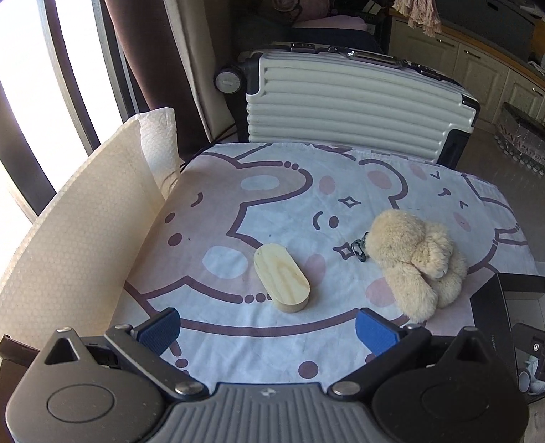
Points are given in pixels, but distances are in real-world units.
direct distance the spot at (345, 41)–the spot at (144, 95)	48 centimeters.
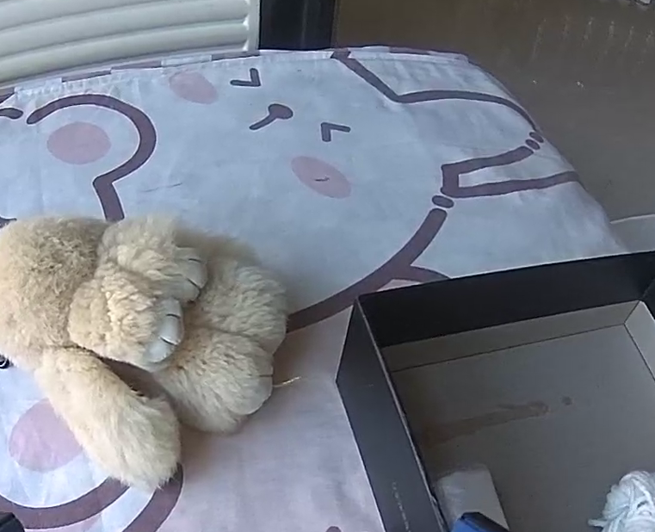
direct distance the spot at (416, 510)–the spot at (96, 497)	15 centimeters.
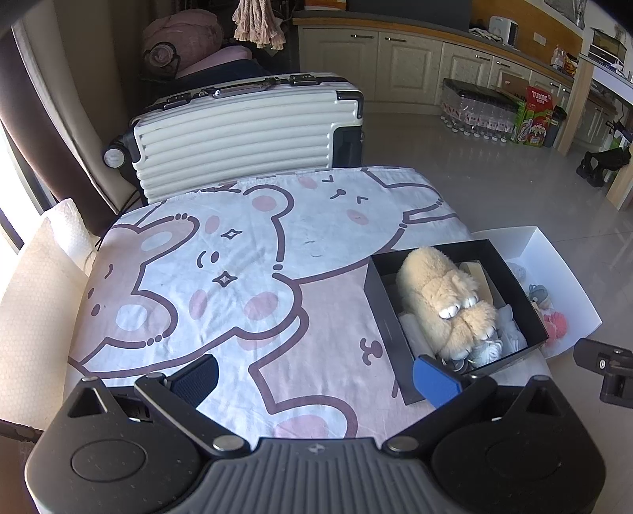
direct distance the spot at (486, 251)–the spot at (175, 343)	47 centimeters.
